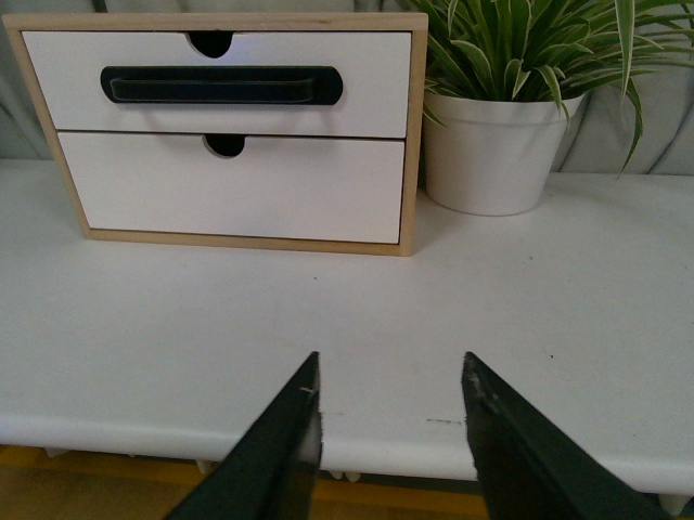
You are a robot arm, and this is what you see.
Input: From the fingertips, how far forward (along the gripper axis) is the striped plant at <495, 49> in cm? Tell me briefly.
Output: 41.8 cm from the fingertips.
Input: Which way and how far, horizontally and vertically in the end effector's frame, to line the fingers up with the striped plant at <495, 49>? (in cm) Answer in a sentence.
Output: Move 14.2 cm right and 4.1 cm up.
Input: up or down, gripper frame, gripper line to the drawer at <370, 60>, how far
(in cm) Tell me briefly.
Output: Looks like 4.1 cm up.
